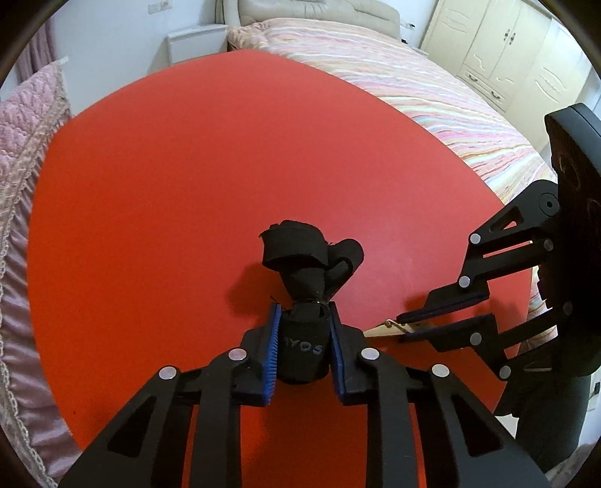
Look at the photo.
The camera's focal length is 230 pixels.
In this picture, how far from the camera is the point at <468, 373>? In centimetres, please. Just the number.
12.7
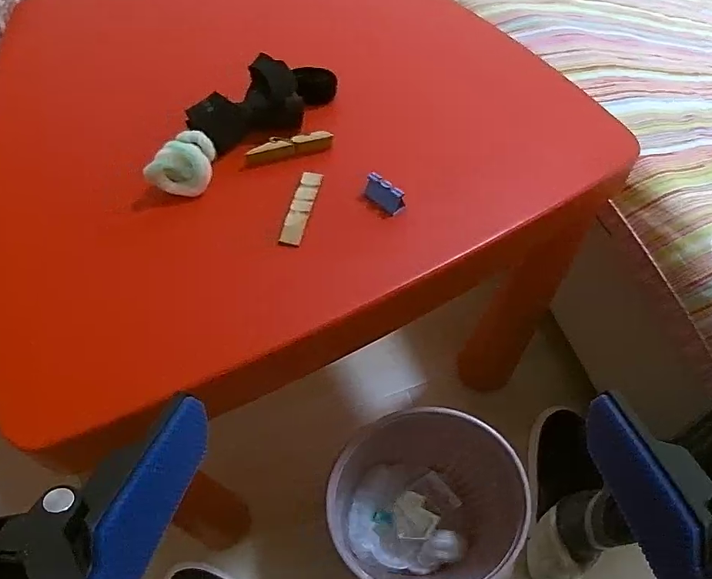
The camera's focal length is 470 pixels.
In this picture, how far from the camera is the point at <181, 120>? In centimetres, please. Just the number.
32.6
